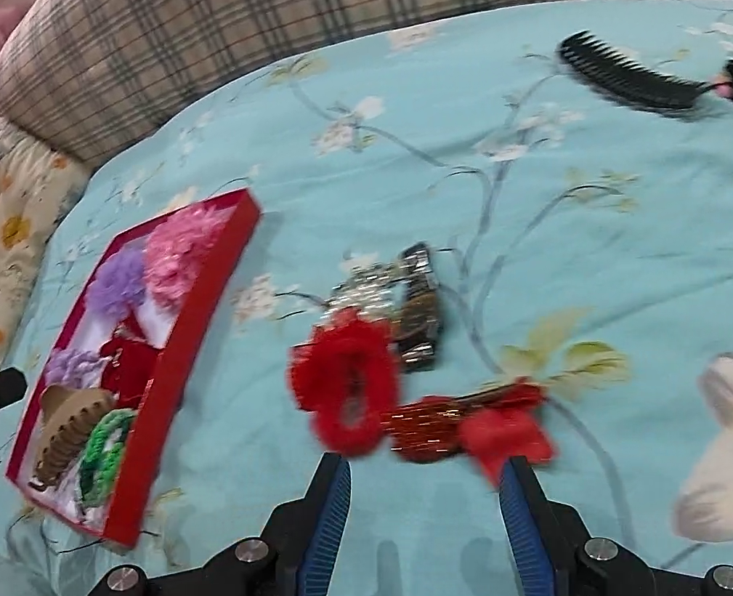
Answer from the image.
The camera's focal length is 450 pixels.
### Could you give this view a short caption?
A robot gripper hovers over colorful hair accessories on a blue floral sheet.

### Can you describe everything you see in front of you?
I'm looking at a light blue floral sheet with a loose group of hair accessories in the middle, including a fluffy red scrunchie, a red bow and some shiny clips. To the left is an open red box holding more accessories in purple, pink, red, brown and green, with a plaid cushion or pillow behind it. A black comb lies at the upper right, part of something pale shows at the right edge, and my two gripper fingers are at the bottom.

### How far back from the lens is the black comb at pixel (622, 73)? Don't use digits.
twenty-six centimetres

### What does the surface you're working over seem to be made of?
Printed fabric, like a bedsheet

